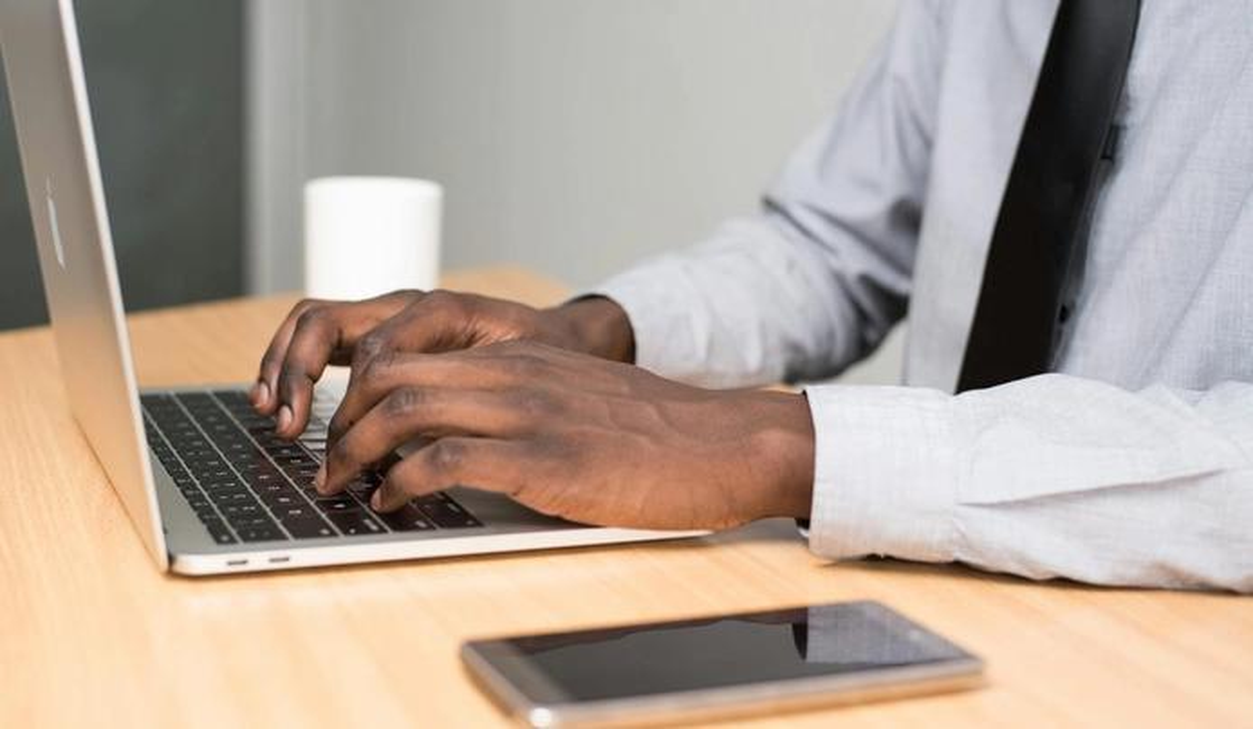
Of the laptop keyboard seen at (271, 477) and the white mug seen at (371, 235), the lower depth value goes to the laptop keyboard.
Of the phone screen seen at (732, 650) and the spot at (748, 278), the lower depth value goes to the phone screen seen at (732, 650).
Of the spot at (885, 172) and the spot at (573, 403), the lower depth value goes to the spot at (573, 403).
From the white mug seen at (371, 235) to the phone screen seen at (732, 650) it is 591 millimeters.
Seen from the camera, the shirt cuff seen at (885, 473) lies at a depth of 1010 millimeters.
